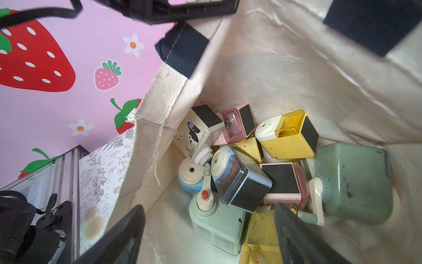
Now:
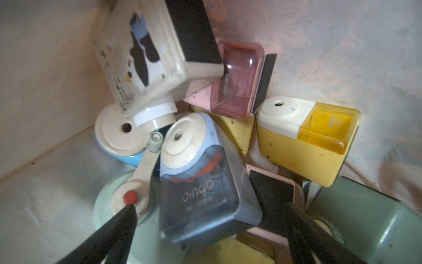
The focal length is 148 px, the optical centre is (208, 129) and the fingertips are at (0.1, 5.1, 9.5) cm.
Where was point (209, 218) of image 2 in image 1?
[238, 183]
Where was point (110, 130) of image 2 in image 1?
[185, 172]
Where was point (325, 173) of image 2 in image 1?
[301, 148]
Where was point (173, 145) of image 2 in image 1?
[215, 165]
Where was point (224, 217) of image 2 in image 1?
[244, 179]
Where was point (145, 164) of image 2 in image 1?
[205, 182]
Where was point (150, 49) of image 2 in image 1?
[196, 129]
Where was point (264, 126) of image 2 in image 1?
[260, 139]
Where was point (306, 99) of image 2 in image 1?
[277, 116]
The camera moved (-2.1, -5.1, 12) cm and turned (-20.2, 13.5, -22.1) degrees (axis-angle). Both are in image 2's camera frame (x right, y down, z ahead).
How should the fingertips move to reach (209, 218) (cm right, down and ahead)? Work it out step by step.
In image 1: (238, 183)
Lens distortion: small
Corrected for the turn = (238, 183) rotated by (20.2, -13.5, 22.1) degrees = (191, 130)
Disparity in y = 130 - 218 = -88 px
Pixels from centre = 130 - 129 = 1 px
Depth = (focal length × move down - pixels from centre × move ahead) / disparity = (148 × (-5.1) - 1 × 12) / (-88) = (-754.8 - 12) / (-88) = -766.8 / (-88) = 8.7 cm
Right of the camera ≈ 0.1 cm
Down from the camera ≈ 4.9 cm
From the fingertips = (right, down, depth) - fingertips = (0.1, 4.9, 8.7) - (0.1, 5.1, 9.5) = (0.0, -0.2, -0.8) cm
Would closing now pinch that exact spot? yes
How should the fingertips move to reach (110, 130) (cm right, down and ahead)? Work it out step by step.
In image 1: (185, 172)
Lens distortion: small, but non-square pixels can throw off triangulation
Estimated depth ≈ 12.9 cm
Right of the camera = (x - centre x) × depth / focal length = (110 - 208) × 12.9 / 148 = -8.5 cm
Down from the camera = (y - centre y) × depth / focal length = (130 - 129) × 12.9 / 148 = 0.1 cm
From the fingertips = (right, down, depth) - fingertips = (-8.5, 0.1, 12.9) - (0.1, 5.1, 9.5) = (-8.6, -5.0, 3.4) cm
Would closing now pinch that exact spot? no
